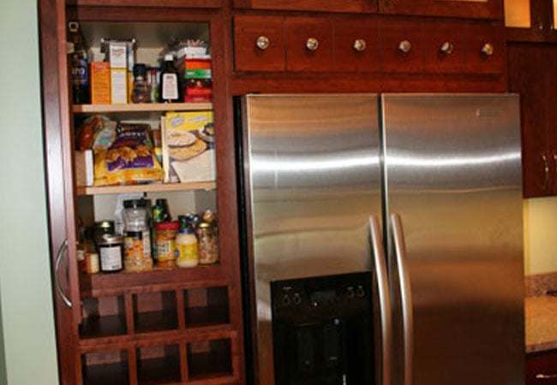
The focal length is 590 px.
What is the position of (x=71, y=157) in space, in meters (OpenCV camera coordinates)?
(-0.50, -0.08, 1.40)

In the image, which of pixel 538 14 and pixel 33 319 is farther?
pixel 538 14

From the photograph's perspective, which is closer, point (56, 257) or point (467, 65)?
point (56, 257)

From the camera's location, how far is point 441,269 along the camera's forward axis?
1843 millimetres

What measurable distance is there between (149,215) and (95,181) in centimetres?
24

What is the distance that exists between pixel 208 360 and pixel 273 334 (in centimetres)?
36

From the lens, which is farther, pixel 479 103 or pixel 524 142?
pixel 524 142

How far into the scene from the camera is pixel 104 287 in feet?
5.69

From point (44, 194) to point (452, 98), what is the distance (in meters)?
1.28

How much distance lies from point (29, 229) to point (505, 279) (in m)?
1.50

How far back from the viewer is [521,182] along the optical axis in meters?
1.91

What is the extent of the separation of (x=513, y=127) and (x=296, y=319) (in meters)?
0.93

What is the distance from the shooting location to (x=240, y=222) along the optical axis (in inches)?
70.9

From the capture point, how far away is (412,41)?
6.34 feet

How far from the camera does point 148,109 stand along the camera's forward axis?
1781 mm

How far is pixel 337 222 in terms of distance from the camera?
5.72ft

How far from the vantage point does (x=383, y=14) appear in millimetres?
1899

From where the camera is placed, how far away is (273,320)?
1723 millimetres

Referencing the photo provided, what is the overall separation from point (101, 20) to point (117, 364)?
3.67 ft

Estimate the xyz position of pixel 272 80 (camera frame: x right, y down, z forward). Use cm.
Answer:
(-2, -35, 183)

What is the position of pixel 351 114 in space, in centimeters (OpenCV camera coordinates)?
(22, -23, 174)
